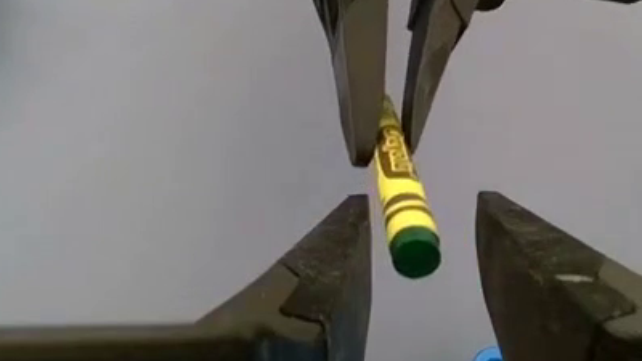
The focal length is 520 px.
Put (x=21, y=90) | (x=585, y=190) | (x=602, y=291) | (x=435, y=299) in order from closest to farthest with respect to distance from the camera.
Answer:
1. (x=602, y=291)
2. (x=435, y=299)
3. (x=585, y=190)
4. (x=21, y=90)

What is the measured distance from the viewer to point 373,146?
0.122 meters

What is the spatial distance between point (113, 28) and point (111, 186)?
10.8 centimetres

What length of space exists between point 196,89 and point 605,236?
0.247 metres

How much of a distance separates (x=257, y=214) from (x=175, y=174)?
0.051m

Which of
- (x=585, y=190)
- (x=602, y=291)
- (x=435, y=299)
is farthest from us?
(x=585, y=190)

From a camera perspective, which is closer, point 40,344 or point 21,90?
point 40,344

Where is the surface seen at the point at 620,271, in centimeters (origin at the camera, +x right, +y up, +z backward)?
(4.0, -1.2, -6.8)

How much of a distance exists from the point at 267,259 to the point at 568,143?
0.609 ft

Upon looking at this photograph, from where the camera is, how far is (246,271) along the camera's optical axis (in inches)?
10.70

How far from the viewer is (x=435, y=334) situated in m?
0.258

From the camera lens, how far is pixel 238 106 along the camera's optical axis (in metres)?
0.309

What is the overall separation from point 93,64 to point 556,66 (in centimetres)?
28.6

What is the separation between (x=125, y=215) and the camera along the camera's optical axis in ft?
0.931

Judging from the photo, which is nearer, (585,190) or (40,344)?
(40,344)

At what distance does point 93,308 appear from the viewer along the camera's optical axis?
0.266 metres

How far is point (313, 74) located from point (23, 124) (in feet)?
0.541

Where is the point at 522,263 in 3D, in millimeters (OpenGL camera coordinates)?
(30, -13, -77)

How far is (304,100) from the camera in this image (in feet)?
1.017

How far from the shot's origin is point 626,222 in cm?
27.8

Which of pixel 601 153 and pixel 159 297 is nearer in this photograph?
pixel 159 297

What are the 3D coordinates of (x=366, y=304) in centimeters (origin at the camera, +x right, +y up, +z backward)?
(0.9, -2.2, -9.7)

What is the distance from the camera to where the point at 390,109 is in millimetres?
130
